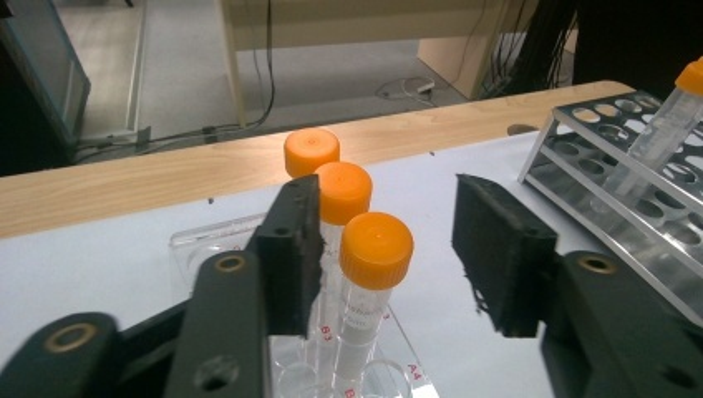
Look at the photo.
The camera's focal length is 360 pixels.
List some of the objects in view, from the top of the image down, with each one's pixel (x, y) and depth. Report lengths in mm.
1. orange-capped plastic tube: [305, 150], 129 mm
2. orange-capped plastic tube: [345, 189], 115 mm
3. metal test tube rack: [659, 232], 221 mm
4. orange-capped plastic tube: [377, 249], 98 mm

